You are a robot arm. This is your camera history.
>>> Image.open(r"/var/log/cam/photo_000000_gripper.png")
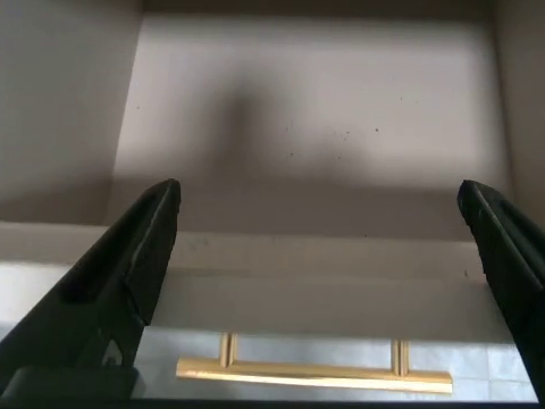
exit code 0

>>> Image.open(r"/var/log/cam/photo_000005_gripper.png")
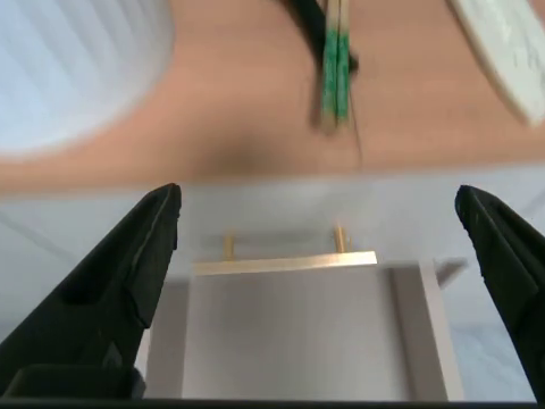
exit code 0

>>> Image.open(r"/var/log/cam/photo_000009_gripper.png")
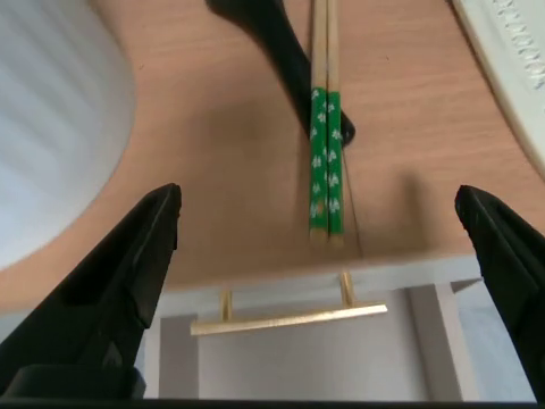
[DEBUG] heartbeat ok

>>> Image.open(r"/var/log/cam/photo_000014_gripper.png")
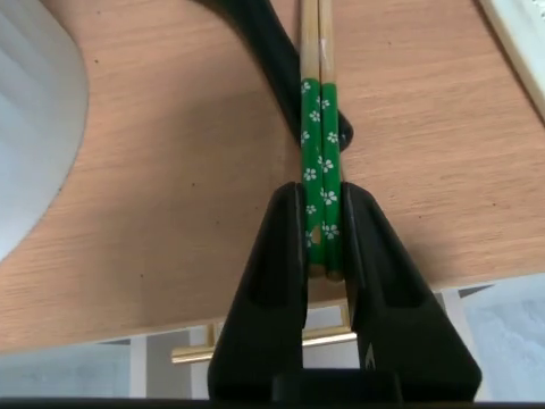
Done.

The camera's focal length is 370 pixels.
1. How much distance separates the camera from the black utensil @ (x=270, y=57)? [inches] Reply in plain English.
From the lens, the black utensil @ (x=270, y=57) is about 7 inches away.
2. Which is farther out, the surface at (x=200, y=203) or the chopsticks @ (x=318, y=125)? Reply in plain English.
When the surface at (x=200, y=203) and the chopsticks @ (x=318, y=125) are compared by camera distance, the farther is the surface at (x=200, y=203).
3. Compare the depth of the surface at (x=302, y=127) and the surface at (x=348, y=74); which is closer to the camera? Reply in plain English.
Comparing the surface at (x=302, y=127) with the surface at (x=348, y=74), the nearer to the camera is the surface at (x=302, y=127).
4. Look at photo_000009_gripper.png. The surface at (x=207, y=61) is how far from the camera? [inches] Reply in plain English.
Seen from the camera, the surface at (x=207, y=61) lies at a depth of 9 inches.
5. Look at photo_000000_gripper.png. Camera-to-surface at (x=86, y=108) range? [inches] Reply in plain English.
The distance from the camera to the surface at (x=86, y=108) is 10 inches.
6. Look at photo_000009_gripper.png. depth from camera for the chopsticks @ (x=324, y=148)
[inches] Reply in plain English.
The z-distance from the camera to the chopsticks @ (x=324, y=148) is 7 inches.
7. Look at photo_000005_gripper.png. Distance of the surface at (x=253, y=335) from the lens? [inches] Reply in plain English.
The camera is separated from the surface at (x=253, y=335) by 22 inches.
